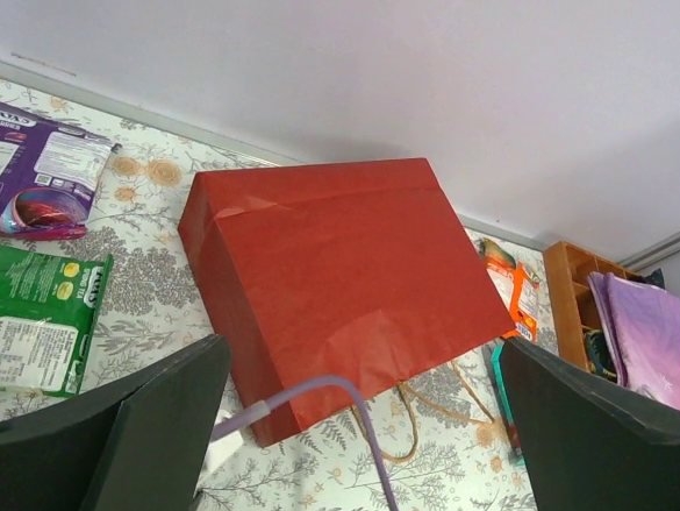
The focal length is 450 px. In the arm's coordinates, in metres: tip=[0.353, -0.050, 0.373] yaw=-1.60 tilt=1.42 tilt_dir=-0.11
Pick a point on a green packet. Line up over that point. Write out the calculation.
Green packet: pixel (50, 293)
Going straight down, the gripper lands at: (181, 474)
Offset right in the picture: about -0.147 m
Offset up in the picture: about 0.140 m
Picture right, in the arm's axes = (cos(yaw), sin(yaw)) = (cos(-1.60), sin(-1.60)) = (-0.029, -1.000)
Picture up, in the arm's axes = (-sin(yaw), cos(yaw)) = (1.000, -0.029)
Move = offset right * picture right + offset up * picture up = -0.147 * (-0.029, -1.000) + 0.140 * (1.000, -0.029) = (0.144, 0.143) m
Target = tip + move = (0.353, -0.050) + (0.144, 0.143) = (0.497, 0.093) m
Length of the move = sqrt(0.144^2 + 0.143^2) = 0.203 m
Already lined up (within 0.02 m)? 0.203 >= 0.02, so no
